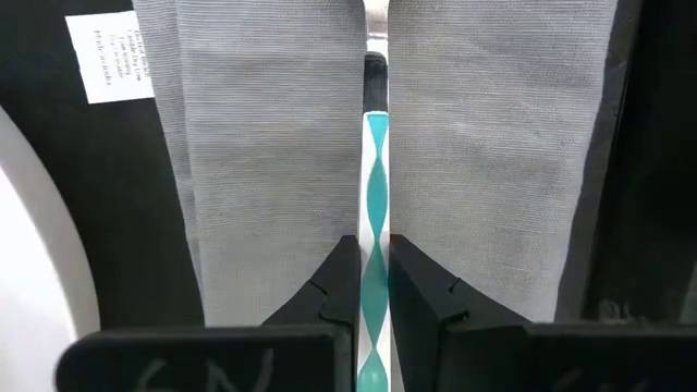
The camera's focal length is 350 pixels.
Distance of the spot at (39, 51) from the lens?
a) 11 centimetres
b) 19 centimetres
Answer: a) 11 centimetres
Please compare the teal fork handle at (376, 163) and the black tray at (65, 196) and say which is nearer to the camera.
a) the black tray
b) the teal fork handle
Answer: b) the teal fork handle
From where the camera sits, does the spot at (376, 47) lie nearer than the spot at (120, 211)?
a) Yes
b) No
Answer: a) Yes
From the camera, how far is the spot at (153, 101)?
a) 18 centimetres
b) 11 centimetres
Answer: b) 11 centimetres
How far is the spot at (290, 229) from the black tray at (65, 196)?
a) 8 centimetres
b) 12 centimetres
Answer: a) 8 centimetres
Estimate the distance between the camera and the grey napkin at (263, 143).
a) 21 centimetres
b) 40 centimetres
c) 6 centimetres
d) 11 centimetres
Answer: d) 11 centimetres
In this picture, how far from the camera is the spot at (113, 254)?
a) 26 centimetres
b) 13 centimetres
Answer: b) 13 centimetres
